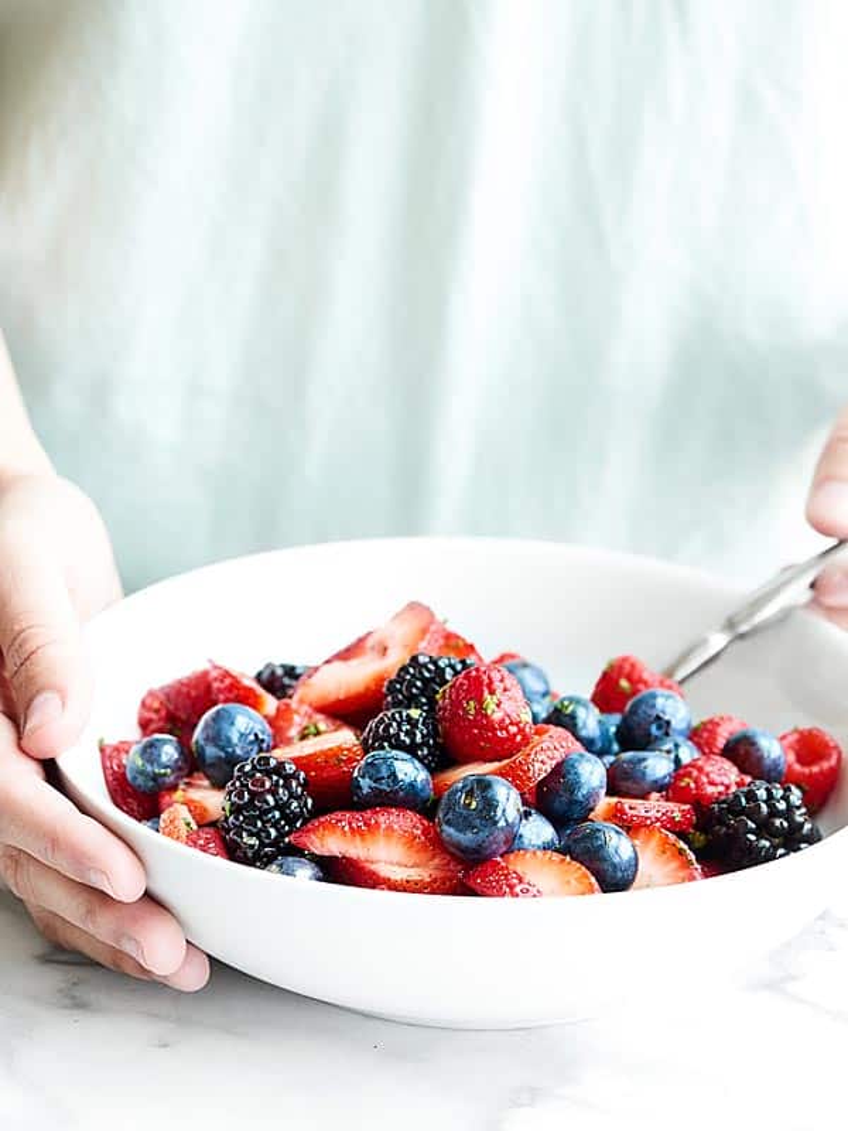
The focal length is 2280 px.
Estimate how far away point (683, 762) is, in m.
0.520
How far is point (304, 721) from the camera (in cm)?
53.0
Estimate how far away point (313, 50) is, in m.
0.625
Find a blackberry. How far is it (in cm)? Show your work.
Location: (758, 824)
Edge pixels: (700, 839), (809, 815)
Span in the image = √((809 - 700)² + (839 - 815)²) = 112 px
True span ≈ 2.4 cm
Distance = focal length · true span / span in the image = 2280 · 2.4 / 112 = 48.9 cm
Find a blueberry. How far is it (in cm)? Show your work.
Location: (479, 816)
Edge pixels: (452, 851), (506, 782)
Span in the image = √((506 - 452)² + (851 - 782)²) = 88 px
True span ≈ 1.8 cm
Distance = focal length · true span / span in the image = 2280 · 1.8 / 88 = 46.6 cm
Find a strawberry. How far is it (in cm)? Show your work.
Location: (383, 851)
Edge pixels: (297, 830), (462, 870)
Span in the image = √((462 - 297)² + (870 - 830)²) = 170 px
True span ≈ 3.5 cm
Distance = focal length · true span / span in the image = 2280 · 3.5 / 170 = 46.9 cm
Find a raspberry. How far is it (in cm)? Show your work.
Location: (484, 714)
Edge pixels: (484, 759), (485, 663)
Span in the image = √((485 - 484)² + (759 - 663)²) = 96 px
True span ≈ 2.1 cm
Distance = focal length · true span / span in the image = 2280 · 2.1 / 96 = 49.9 cm
